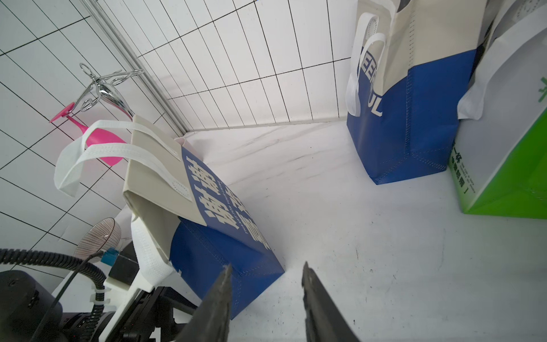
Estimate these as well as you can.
### In your own frame, how far and which ways do you need to move to touch the white handle at x=483, y=74, in millimeters?
233 to the right, then 83 up, then 167 forward

### How far am I from the blue bag at x=413, y=63, measured at the fingertips, in millimeters? Digits only.
275

### By how much, and which way, is the takeout bag at x=194, y=230 off to the side of the gripper, in millimeters?
78 to the left

### What distance along the pointing axis separates the jaws from the takeout bag at x=194, y=230, in millimeters? Digits only.
94

